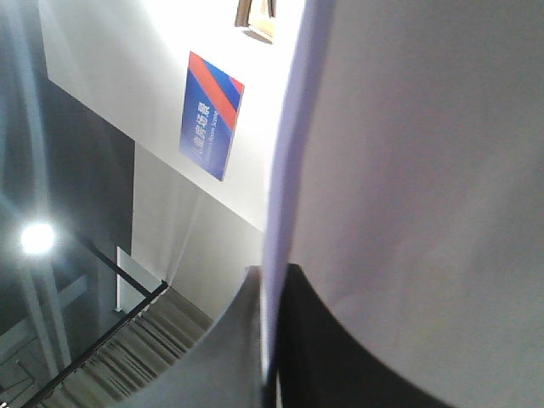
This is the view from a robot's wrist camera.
What distance separates the white wall seen at (127, 51) from the camera?
Around 197.4 cm
I need to know: is point (313, 339) over 13 cm from the camera?
Nope
How much distance separates the camera from point (501, 137)?
Around 17.8 cm
How far are point (501, 137) and the white wall seen at (127, 51) from each other?
Around 205.2 cm
Given point (524, 19) and point (288, 363), return the one farther from the camera.
Point (524, 19)
